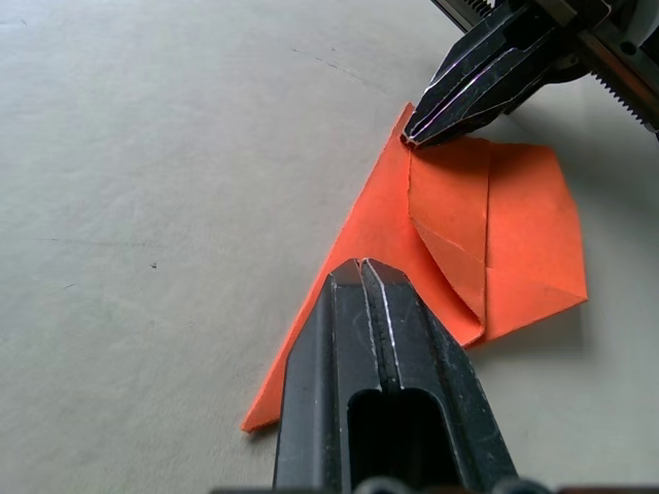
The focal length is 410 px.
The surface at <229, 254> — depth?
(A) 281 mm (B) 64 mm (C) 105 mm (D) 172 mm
C
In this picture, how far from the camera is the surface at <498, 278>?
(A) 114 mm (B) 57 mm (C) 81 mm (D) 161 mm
A
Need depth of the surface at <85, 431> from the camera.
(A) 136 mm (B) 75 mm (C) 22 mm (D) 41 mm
B
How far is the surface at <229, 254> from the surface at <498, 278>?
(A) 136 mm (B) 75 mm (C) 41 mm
B
